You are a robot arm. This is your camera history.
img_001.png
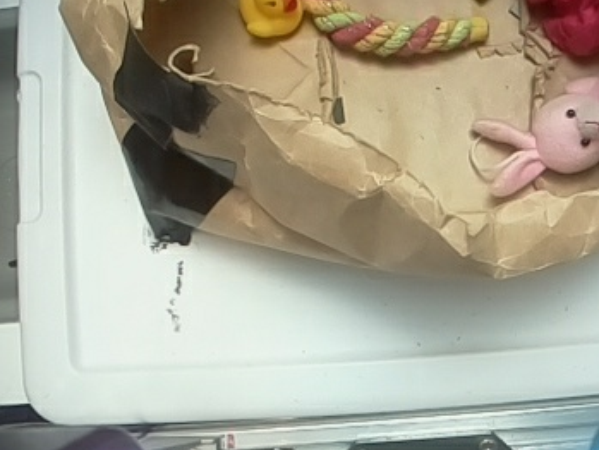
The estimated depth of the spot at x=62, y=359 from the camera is 29.6 centimeters.
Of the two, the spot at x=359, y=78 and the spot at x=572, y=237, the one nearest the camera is the spot at x=572, y=237.
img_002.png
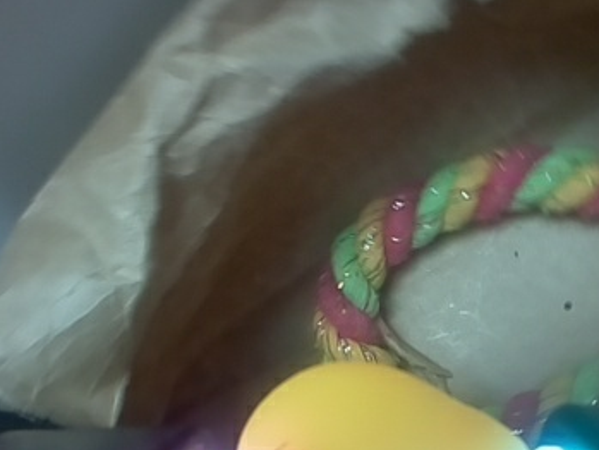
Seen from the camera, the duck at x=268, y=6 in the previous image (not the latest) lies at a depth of 28.6 centimeters.
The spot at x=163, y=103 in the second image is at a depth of 9.0 centimeters.
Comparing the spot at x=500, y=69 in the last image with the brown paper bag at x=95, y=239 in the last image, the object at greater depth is the spot at x=500, y=69 in the last image.
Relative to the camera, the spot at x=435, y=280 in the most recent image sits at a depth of 16.1 centimeters.
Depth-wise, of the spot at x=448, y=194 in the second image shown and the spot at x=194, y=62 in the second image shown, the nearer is the spot at x=194, y=62 in the second image shown.
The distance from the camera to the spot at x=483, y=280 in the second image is 15.6 centimeters.
